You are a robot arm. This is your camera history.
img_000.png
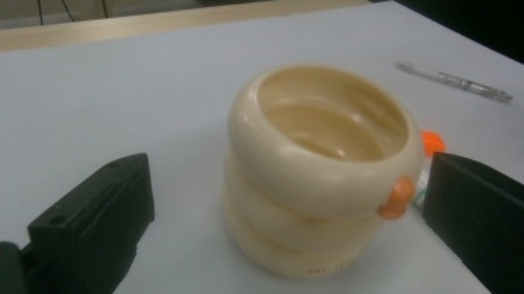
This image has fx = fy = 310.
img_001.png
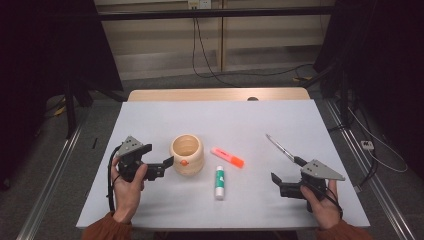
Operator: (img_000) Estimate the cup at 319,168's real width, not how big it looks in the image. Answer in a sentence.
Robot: The physical width of the cup at 319,168 comes out to 9.6 cm.
